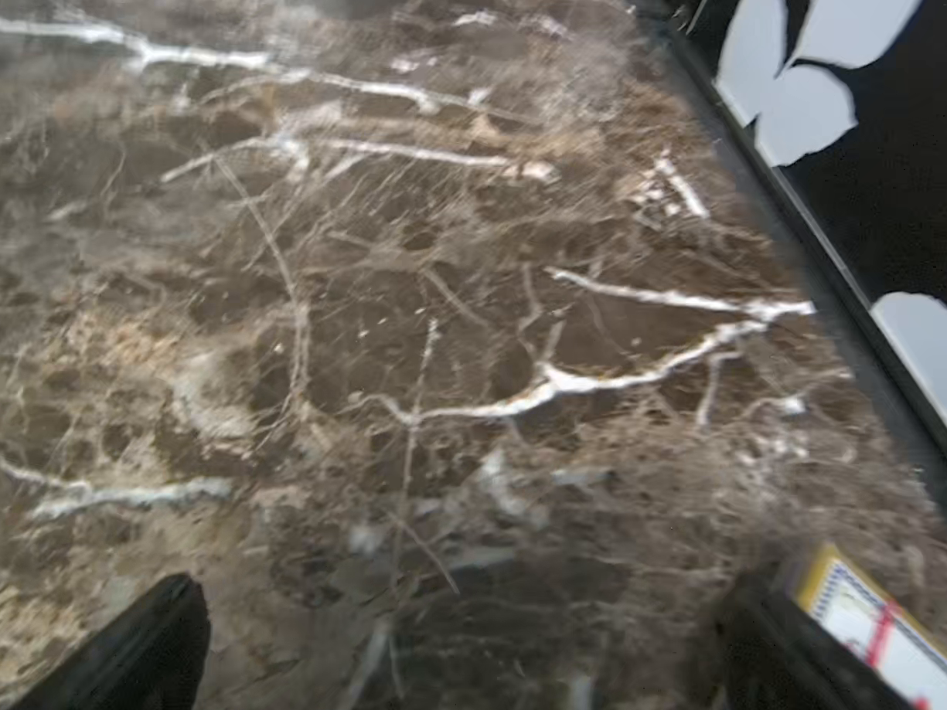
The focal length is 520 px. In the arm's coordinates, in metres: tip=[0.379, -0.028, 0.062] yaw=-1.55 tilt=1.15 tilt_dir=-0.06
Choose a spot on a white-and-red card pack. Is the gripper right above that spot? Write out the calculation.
White-and-red card pack: pixel (901, 648)
Spot straight below the gripper: (426, 637)
Offset right in the picture ≈ 0.118 m
Offset up in the picture ≈ -0.002 m
Picture right, in the arm's axes = (cos(yaw), sin(yaw)) = (cos(-1.55), sin(-1.55)) = (0.021, -1.000)
Picture up, in the arm's axes = (-sin(yaw), cos(yaw)) = (1.000, 0.021)
Move = offset right · picture right + offset up · picture up = 0.118 · (0.021, -1.000) + (-0.002) · (1.000, 0.021) = (0.000, -0.118) m
Target = tip + move = (0.379, -0.028) + (0.000, -0.118) = (0.379, -0.146) m
Length of the move = √(0.000² + (-0.118)²) = 0.118 m
Lined up (within 0.02 m)? 0.118 ≥ 0.02, so no
